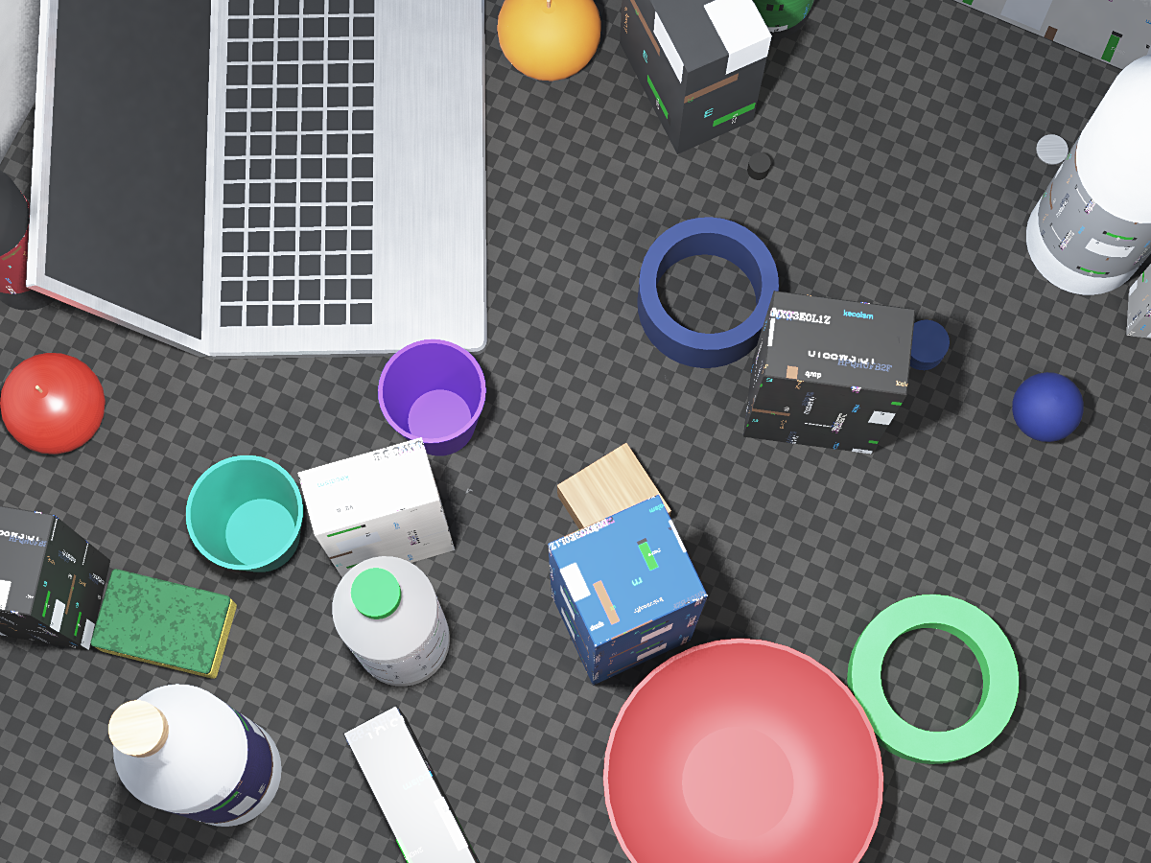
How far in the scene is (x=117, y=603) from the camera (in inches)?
55.25

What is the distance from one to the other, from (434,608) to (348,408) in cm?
23.3

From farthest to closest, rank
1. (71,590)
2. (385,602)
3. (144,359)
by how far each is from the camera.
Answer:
(144,359) → (71,590) → (385,602)

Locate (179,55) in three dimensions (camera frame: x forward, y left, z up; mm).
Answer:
(1481, 291, 276)

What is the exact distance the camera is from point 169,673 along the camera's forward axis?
1424 mm

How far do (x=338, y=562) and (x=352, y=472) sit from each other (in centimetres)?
11.0

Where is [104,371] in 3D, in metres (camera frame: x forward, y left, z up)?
(1.478, 0.345, 0.044)

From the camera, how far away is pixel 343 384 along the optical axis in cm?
147.5

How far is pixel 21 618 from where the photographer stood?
1294 millimetres

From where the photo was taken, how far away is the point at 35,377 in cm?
140.9

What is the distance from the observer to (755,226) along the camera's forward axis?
1.505 meters

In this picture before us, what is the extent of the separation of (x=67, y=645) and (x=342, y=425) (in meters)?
0.249

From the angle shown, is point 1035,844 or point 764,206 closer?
point 1035,844

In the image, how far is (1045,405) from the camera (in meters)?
1.421

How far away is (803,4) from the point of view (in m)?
1.499

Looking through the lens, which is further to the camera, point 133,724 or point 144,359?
point 144,359

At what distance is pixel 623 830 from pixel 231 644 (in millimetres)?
309
